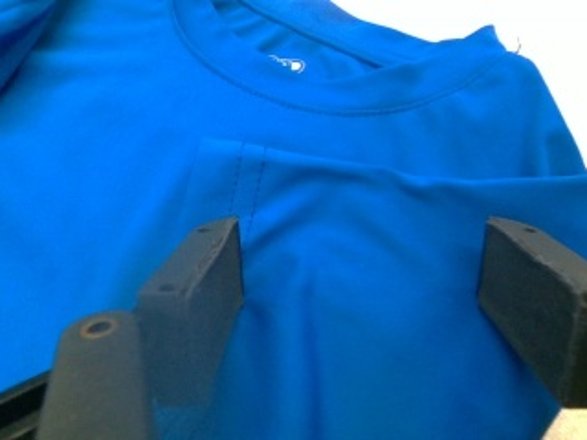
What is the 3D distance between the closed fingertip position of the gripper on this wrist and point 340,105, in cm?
5.1

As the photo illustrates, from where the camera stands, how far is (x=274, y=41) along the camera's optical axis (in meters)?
0.15

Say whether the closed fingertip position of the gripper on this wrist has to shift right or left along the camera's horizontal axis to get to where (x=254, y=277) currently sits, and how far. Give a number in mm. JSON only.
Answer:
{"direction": "left", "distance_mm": 27}

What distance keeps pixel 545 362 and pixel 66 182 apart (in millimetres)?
121

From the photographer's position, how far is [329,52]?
0.488 ft

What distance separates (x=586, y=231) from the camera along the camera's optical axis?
8.8 cm

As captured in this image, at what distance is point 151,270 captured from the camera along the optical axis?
98 millimetres

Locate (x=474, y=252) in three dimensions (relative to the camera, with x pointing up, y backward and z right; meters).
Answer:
(-0.008, -0.093, 0.044)

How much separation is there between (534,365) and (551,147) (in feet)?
0.19

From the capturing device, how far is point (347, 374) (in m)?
0.08

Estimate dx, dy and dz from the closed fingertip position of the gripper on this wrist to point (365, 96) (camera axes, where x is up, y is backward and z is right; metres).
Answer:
(0.049, -0.024, 0.007)

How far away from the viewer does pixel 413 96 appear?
0.433ft

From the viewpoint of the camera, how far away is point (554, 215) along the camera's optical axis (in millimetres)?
90

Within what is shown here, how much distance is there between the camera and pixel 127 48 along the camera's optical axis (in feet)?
0.51

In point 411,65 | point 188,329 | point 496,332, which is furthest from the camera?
point 411,65

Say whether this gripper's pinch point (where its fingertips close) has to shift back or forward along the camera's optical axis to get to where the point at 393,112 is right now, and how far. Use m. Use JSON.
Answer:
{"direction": "forward", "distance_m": 0.020}

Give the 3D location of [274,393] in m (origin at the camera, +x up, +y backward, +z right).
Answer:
(-0.037, -0.085, -0.004)

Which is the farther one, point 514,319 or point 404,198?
point 404,198

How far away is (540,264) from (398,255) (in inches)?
1.25

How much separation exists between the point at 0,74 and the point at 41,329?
10.5 centimetres

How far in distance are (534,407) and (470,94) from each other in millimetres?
94

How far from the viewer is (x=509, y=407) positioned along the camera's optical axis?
0.08 meters

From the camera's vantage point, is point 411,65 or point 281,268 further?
point 411,65

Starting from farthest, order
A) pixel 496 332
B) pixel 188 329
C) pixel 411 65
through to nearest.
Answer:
1. pixel 411 65
2. pixel 496 332
3. pixel 188 329

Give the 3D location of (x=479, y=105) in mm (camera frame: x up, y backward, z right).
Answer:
(34, -114, 56)

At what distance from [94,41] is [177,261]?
0.13 metres

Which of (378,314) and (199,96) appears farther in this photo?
(199,96)
